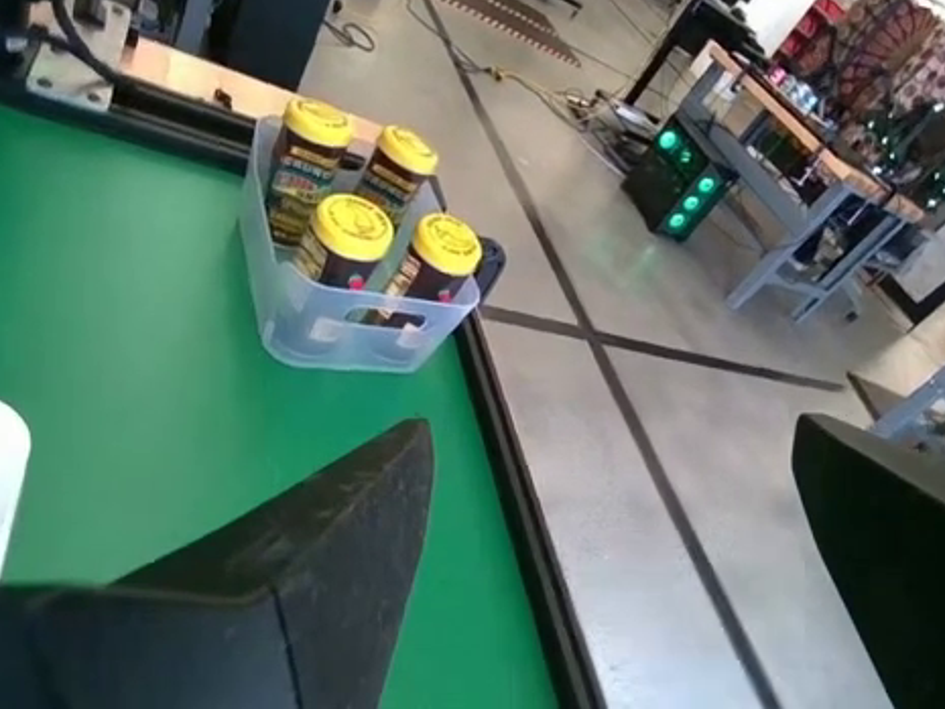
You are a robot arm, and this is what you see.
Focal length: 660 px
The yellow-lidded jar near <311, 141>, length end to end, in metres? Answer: It's about 0.112 m long.
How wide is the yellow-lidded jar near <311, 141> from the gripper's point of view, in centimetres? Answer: About 4.3 cm across.
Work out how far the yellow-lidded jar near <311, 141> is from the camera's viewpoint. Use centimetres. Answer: Its depth is about 47.6 cm.
